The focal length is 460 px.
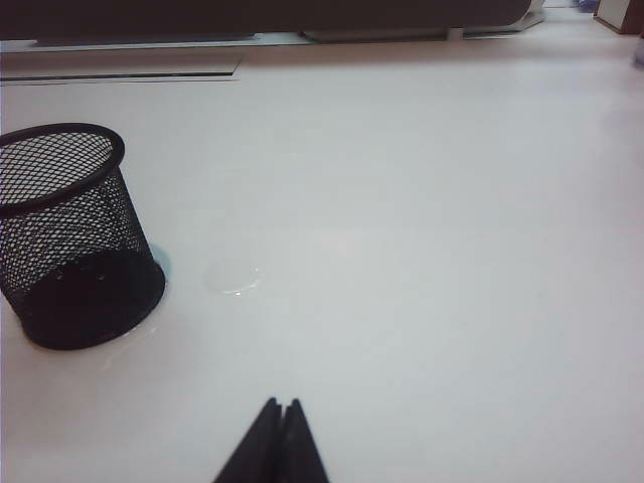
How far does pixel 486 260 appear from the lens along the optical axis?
307 mm

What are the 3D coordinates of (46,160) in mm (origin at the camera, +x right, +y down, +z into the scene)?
(-156, -44, 256)

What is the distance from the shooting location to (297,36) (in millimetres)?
746

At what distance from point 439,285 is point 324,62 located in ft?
1.498

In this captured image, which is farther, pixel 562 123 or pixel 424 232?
pixel 562 123

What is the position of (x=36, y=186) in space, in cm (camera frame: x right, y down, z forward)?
(-16.0, -2.9, 25.3)

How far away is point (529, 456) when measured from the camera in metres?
0.203

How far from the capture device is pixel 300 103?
53.4 cm

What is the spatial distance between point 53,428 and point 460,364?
0.204 metres

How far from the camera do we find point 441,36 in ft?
2.359

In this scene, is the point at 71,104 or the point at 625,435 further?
the point at 71,104

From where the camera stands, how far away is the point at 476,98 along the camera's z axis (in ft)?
1.738

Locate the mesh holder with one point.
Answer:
(70, 236)

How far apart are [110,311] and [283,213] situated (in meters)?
0.146

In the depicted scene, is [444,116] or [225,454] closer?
[225,454]

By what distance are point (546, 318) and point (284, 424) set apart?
0.217 m

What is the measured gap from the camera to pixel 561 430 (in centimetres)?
21.2

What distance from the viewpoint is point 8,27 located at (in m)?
0.710
